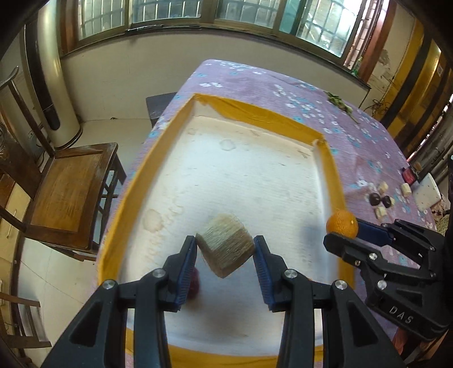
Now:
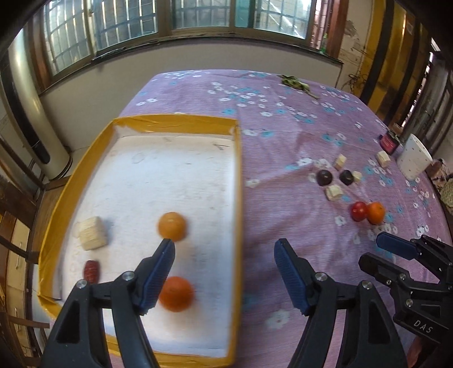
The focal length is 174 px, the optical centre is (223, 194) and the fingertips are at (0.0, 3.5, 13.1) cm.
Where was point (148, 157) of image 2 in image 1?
[239, 147]
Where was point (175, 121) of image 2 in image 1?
[265, 117]
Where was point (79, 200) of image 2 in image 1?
[152, 181]
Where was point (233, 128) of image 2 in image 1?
[317, 140]
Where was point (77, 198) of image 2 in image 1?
[152, 177]
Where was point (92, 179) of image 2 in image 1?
[168, 157]
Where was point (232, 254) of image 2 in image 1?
[329, 256]
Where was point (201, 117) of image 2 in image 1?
[292, 121]
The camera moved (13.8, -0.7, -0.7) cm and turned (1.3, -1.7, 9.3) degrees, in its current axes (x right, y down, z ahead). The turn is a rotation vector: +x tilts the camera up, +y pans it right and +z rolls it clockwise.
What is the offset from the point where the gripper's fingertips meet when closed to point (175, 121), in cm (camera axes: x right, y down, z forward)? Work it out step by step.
In image 1: (265, 117)
Lens distortion: too large to triangulate
Depth by eye ≈ 26.4 cm
Right of the camera ≈ -7.9 cm
Down from the camera ≈ -12.2 cm
From the fingertips = (right, down, depth) − fingertips = (-7.9, -12.2, 26.4) − (0.0, 3.5, 13.1) = (-7.9, -15.7, 13.3) cm
Is that point where the fingertips would close? no
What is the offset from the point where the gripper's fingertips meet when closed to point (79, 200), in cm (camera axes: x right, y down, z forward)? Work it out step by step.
In image 1: (152, 181)
Lens distortion: too large to triangulate
Depth by eye ≈ 19.1 cm
Right of the camera ≈ -21.2 cm
Down from the camera ≈ 0.9 cm
From the fingertips = (right, down, depth) − fingertips = (-21.2, 0.9, 19.1) − (0.0, 3.5, 13.1) = (-21.2, -2.6, 6.0) cm
Is that point where the fingertips would close? no
